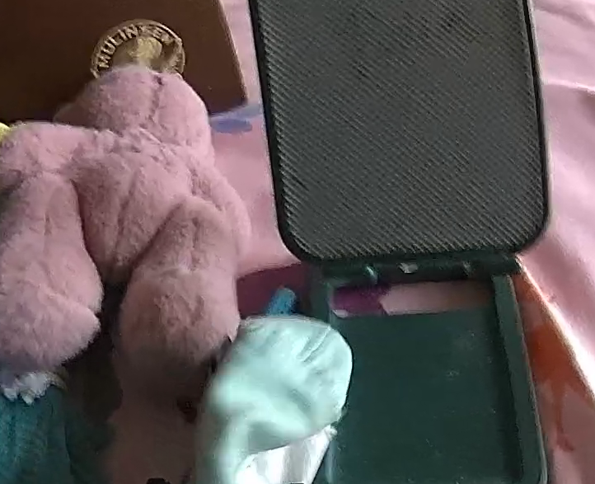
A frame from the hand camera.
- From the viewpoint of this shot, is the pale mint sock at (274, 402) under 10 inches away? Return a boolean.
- true
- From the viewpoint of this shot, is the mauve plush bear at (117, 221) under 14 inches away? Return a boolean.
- true
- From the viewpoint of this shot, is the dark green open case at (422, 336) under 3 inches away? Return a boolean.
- false
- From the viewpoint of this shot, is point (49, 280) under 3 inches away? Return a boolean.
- false
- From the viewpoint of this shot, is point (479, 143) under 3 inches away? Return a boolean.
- false
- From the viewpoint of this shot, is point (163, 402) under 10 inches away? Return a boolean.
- true
